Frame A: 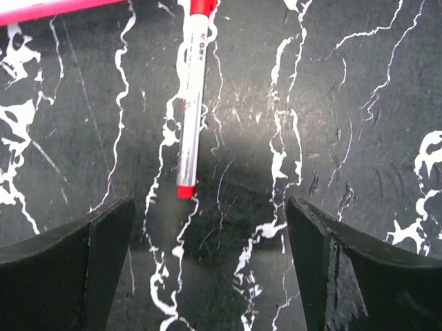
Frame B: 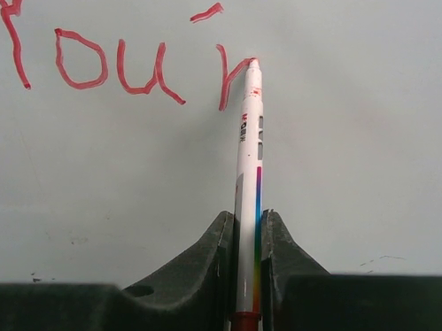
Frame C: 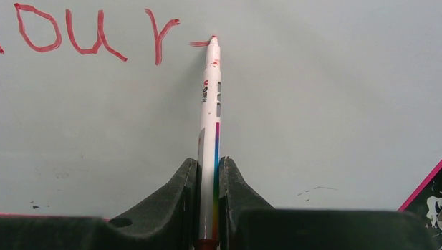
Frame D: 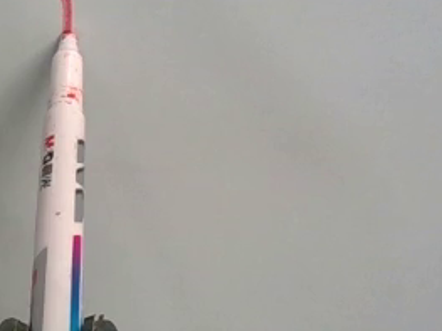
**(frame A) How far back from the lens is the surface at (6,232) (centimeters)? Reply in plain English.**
Its depth is about 18.1cm.

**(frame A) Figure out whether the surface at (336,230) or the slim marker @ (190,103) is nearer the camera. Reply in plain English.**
The surface at (336,230) is nearer.

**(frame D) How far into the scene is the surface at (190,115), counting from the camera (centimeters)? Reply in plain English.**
That's 21.2cm.

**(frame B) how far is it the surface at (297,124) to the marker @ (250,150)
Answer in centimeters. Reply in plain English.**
They're about 6.7cm apart.

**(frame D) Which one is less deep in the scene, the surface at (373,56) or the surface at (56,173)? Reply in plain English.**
The closer one is the surface at (56,173).

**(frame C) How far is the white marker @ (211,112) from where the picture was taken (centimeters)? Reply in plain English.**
Depth: 15.1cm.

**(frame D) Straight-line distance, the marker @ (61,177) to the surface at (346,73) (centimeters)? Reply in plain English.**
~9.6cm

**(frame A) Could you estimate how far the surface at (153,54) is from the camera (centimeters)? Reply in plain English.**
Approximately 17.1cm.

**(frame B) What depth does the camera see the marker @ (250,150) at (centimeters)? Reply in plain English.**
Approximately 15.2cm.

